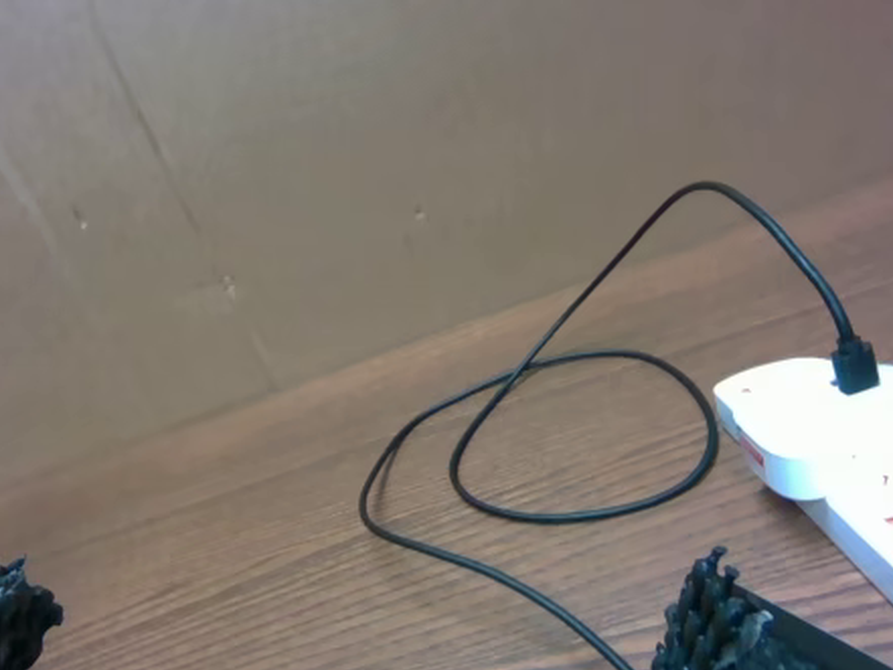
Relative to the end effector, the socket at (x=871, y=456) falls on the right.
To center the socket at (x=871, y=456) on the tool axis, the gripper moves 20.9 cm right and 7.5 cm down.
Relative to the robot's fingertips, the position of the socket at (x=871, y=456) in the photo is higher.
